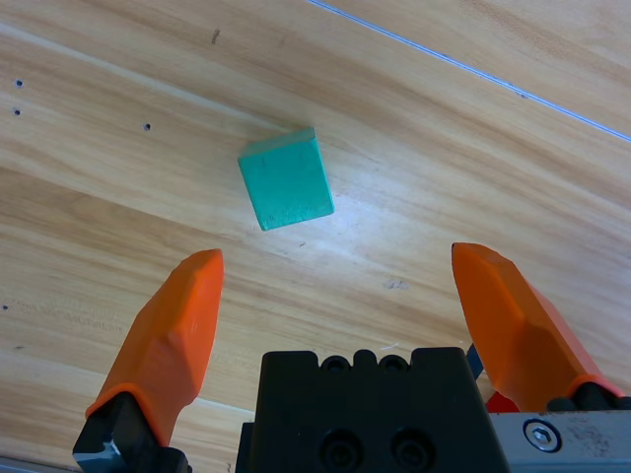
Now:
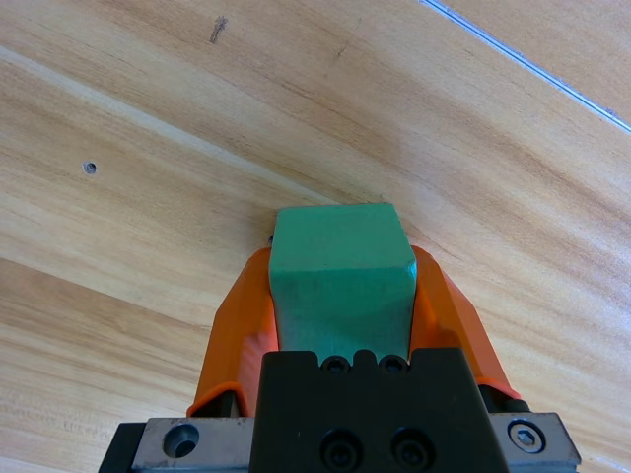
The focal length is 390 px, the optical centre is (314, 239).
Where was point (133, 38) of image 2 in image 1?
[170, 46]
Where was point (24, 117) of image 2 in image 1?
[109, 99]
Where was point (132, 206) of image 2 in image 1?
[172, 149]
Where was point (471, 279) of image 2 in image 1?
[392, 178]
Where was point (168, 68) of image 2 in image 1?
[189, 61]
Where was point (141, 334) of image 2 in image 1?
[180, 246]
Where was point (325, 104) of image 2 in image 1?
[279, 71]
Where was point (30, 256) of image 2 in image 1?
[109, 193]
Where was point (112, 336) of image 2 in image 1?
[161, 250]
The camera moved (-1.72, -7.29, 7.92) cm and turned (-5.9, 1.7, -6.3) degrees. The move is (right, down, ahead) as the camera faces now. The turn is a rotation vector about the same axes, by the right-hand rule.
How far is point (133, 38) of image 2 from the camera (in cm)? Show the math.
In image 1: (170, 46)
Lens distortion: small
With the camera's turn undone = (170, 46) rotated by (5.9, -1.7, 6.3) degrees = (173, -26)
Parallax in y = -26 - 38 = -64 px
Pixels from centre = -26 - 239 = -265 px
Depth = (focal length × move down - pixels from centre × move ahead) / parallax = (390 × (-7.29) - (-265) × 7.92) / (-64) = (-2843.1 - (-2098.8)) / (-64) = -744.3 / (-64) = 11.6 cm
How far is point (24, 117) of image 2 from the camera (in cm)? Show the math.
In image 1: (109, 99)
Lens distortion: small
With the camera's turn undone = (109, 99) rotated by (5.9, -1.7, 6.3) degrees = (104, 25)
Parallax in y = 25 - 117 = -92 px
Pixels from centre = 25 - 239 = -214 px
Depth = (focal length × move down - pixels from centre × move ahead) / parallax = (390 × (-7.29) - (-214) × 7.92) / (-92) = (-2843.1 - (-1694.88)) / (-92) = -1148.22 / (-92) = 12.5 cm
